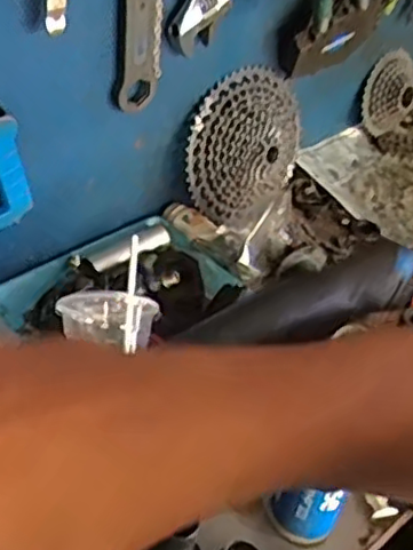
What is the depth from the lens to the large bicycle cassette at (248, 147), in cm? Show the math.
Edges: (242, 67), (241, 228)
Physical size across the view ≈ 19.6 cm
Size in pixels = sqrt((242 - 241)^2 + (228 - 67)^2) = 161 px
Focal length ≈ 730 px
Distance from the camera = focal length * physical size / size in pixels = 730 * 19.6 / 161 = 88.9 cm
